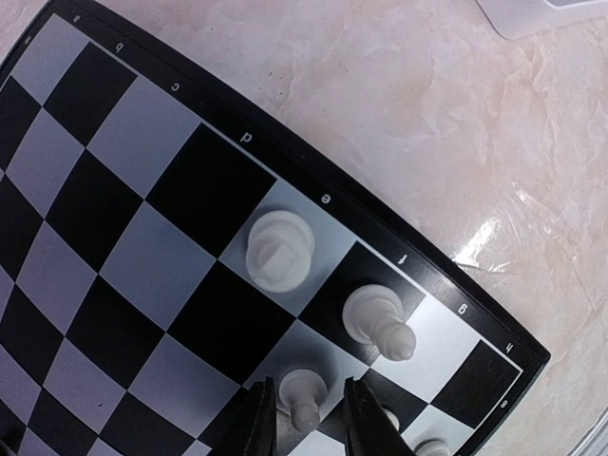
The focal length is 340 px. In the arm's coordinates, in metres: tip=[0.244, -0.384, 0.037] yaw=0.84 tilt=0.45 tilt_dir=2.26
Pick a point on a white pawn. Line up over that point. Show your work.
White pawn: pixel (372, 313)
Where the gripper would land: (309, 394)
Gap right in the picture ≈ 0.019 m
Gap up in the picture ≈ 0.025 m
Picture right, in the arm's axes = (cos(yaw), sin(yaw)) = (cos(0.84), sin(0.84)) = (0.667, 0.745)
Picture up, in the arm's axes = (-sin(yaw), cos(yaw)) = (-0.745, 0.667)
Move = gap right × picture right + gap up × picture up = 0.019 × (0.667, 0.745) + 0.025 × (-0.745, 0.667) = (-0.006, 0.031) m
New position = tip + move = (0.244, -0.384) + (-0.006, 0.031) = (0.238, -0.353) m
Distance to move = √((-0.006)² + 0.031²) = 0.032 m
Lined up before moving (within 0.02 m)? 0.032 ≥ 0.02, so no
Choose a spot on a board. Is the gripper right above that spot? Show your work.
Board: pixel (142, 170)
Where the gripper would land: (309, 394)
Gap right in the picture ≈ -0.053 m
Gap up in the picture ≈ 0.071 m
Picture right, in the arm's axes = (cos(yaw), sin(yaw)) = (cos(0.84), sin(0.84)) = (0.667, 0.745)
Picture up, in the arm's axes = (-sin(yaw), cos(yaw)) = (-0.745, 0.667)
Move = gap right × picture right + gap up × picture up = -0.053 × (0.667, 0.745) + 0.071 × (-0.745, 0.667) = (-0.088, 0.008) m
New position = tip + move = (0.244, -0.384) + (-0.088, 0.008) = (0.156, -0.376) m
Distance to move = √((-0.088)² + 0.008²) = 0.088 m
Lined up (within 0.02 m)? 0.088 ≥ 0.02, so no
